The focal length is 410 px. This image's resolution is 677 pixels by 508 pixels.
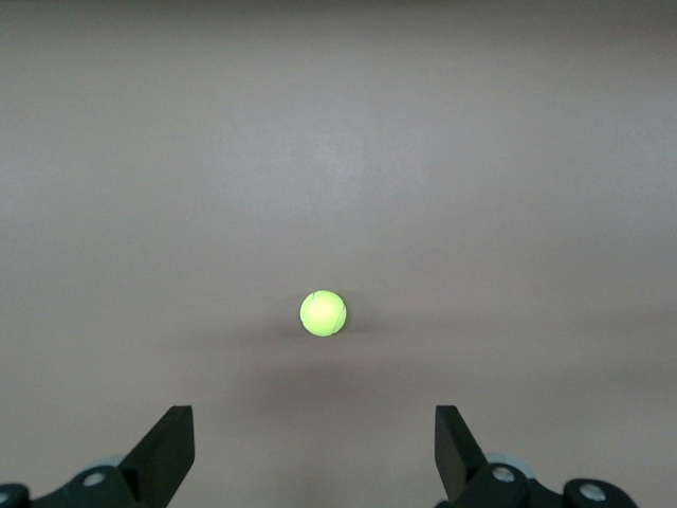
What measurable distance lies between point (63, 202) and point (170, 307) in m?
0.207

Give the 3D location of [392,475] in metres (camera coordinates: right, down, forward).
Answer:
(0.077, 0.327, 0.614)

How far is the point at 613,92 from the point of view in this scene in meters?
0.559

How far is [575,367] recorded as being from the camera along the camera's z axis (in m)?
0.597

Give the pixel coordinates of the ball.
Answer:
(323,312)

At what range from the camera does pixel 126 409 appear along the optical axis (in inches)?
23.40

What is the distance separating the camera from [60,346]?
0.587 m

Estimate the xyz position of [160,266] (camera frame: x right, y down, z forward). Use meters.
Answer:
(-0.257, 0.011, 0.578)

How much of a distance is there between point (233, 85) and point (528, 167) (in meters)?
0.423

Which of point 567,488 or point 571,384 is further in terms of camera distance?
point 571,384

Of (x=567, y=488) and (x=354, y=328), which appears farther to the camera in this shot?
(x=354, y=328)

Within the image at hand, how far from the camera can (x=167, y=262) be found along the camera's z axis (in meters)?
0.577

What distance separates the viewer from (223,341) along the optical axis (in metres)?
0.587

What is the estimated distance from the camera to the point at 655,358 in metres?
0.594

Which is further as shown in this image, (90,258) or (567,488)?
(90,258)

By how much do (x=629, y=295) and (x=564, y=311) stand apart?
9.7cm

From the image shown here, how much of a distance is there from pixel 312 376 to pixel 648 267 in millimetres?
508

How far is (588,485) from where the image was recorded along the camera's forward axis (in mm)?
99
